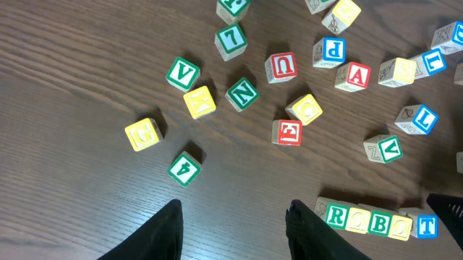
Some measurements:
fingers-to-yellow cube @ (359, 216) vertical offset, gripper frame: Down: 15.8 cm.
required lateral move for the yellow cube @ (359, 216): Right.
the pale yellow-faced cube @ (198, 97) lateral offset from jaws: Left: 4.0 cm.
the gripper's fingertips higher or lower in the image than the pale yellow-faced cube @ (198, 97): Lower.
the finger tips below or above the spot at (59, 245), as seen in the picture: Above.
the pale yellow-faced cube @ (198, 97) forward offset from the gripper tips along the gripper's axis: 19.3 cm.
